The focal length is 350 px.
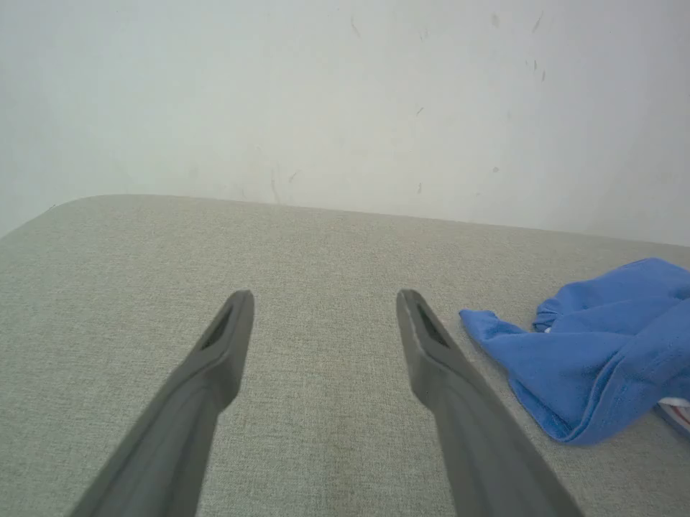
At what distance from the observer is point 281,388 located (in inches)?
8.97

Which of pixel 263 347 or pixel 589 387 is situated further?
pixel 263 347

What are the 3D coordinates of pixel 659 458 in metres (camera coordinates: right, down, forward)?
(0.194, 0.124, 0.217)

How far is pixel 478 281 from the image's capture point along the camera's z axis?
13.68 inches

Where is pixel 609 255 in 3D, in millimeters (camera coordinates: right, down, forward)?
(330, -3, 447)

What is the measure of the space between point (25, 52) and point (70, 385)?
60.9 cm

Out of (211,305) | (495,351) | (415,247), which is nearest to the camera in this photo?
(495,351)

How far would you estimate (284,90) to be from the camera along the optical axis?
22.11 inches

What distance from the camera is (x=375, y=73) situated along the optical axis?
0.548 meters

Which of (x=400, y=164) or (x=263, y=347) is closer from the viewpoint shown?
(x=263, y=347)

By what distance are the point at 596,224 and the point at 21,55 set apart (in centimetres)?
104.6

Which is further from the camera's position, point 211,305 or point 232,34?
point 232,34

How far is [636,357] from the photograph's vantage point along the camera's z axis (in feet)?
0.653

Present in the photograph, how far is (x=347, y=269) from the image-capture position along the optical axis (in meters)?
0.343

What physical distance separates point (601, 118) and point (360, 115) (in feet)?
1.304

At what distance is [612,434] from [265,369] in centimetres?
21.5

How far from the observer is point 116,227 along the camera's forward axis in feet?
1.301

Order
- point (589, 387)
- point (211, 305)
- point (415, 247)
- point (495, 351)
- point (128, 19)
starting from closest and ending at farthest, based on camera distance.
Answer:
point (589, 387) < point (495, 351) < point (211, 305) < point (415, 247) < point (128, 19)

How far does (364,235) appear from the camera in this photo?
0.415 meters

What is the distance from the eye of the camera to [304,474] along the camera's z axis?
7.58 inches

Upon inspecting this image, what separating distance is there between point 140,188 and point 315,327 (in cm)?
55.8

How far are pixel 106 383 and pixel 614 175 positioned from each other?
31.02 inches

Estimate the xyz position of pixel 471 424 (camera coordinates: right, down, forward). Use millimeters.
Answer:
(23, 30, 65)
